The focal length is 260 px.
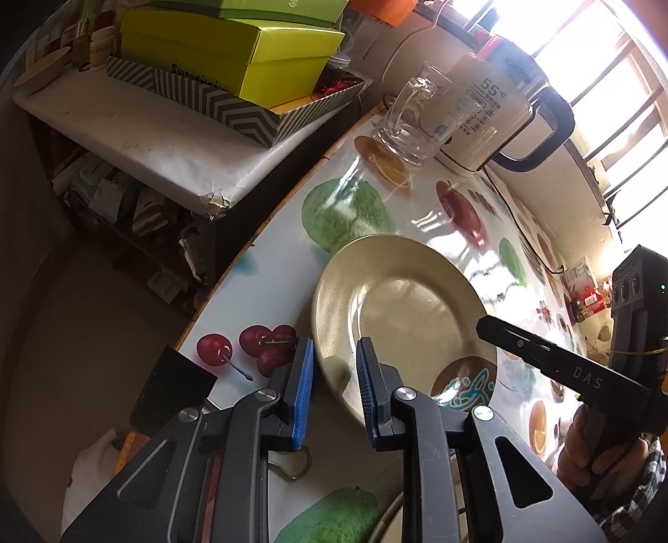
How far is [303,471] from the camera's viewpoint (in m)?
0.111

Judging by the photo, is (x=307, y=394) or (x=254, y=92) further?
(x=254, y=92)

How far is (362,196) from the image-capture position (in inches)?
8.40

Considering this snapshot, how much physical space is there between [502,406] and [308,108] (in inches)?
13.40

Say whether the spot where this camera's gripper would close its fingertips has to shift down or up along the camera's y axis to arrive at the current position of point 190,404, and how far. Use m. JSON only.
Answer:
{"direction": "down", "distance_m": 0.027}

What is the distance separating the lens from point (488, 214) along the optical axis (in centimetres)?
33.2

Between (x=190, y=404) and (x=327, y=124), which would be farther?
(x=327, y=124)

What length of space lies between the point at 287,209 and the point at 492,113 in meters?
0.314

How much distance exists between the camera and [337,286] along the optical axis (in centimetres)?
14.8

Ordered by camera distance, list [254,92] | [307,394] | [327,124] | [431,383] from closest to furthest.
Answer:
[307,394] → [431,383] → [254,92] → [327,124]

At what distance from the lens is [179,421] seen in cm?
6.2

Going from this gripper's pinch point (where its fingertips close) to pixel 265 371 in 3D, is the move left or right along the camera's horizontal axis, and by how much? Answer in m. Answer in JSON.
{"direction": "left", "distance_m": 0.035}

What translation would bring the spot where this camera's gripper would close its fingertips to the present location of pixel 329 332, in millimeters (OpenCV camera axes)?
(-1, -8, 3)

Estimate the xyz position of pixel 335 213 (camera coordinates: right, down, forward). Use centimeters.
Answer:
(0.3, -5.2, 19.2)

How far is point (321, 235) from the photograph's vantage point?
0.178 m

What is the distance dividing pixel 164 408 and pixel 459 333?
0.198 m

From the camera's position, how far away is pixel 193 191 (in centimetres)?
15.3

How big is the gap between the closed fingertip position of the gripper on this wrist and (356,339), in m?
0.020

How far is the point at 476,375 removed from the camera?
0.508 ft

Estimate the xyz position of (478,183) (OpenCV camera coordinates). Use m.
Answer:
(0.258, -0.171, 0.376)

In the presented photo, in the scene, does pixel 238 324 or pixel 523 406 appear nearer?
pixel 238 324

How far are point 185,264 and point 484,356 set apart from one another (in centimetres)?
45.9

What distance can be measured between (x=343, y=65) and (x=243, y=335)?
34.6 centimetres

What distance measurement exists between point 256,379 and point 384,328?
0.082 metres

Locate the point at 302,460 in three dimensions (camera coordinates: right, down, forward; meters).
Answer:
(-0.016, 0.098, 0.114)

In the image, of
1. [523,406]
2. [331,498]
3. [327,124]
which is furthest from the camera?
[327,124]

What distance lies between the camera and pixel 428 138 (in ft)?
0.874
